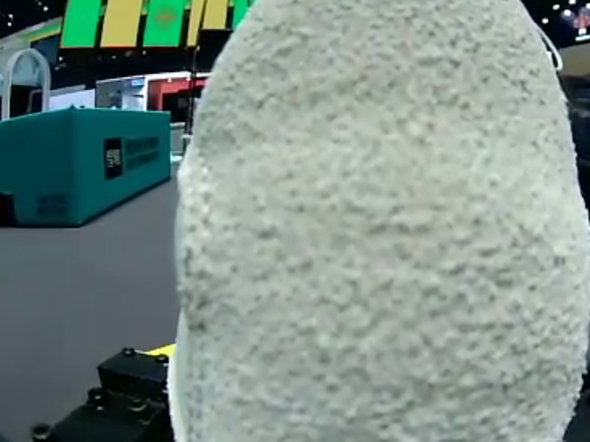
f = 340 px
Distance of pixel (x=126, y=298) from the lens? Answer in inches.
About 8.1 inches from the camera.
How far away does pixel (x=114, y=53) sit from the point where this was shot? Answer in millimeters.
Estimated at 4533 millimeters.
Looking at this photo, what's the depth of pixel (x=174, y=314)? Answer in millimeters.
Roughly 192 millimeters.
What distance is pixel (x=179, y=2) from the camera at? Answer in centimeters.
Roughly 437.2 centimeters from the viewpoint.
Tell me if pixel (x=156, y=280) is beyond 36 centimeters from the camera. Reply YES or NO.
NO
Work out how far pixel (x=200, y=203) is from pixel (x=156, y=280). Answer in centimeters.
I'd say 21.0 centimeters.
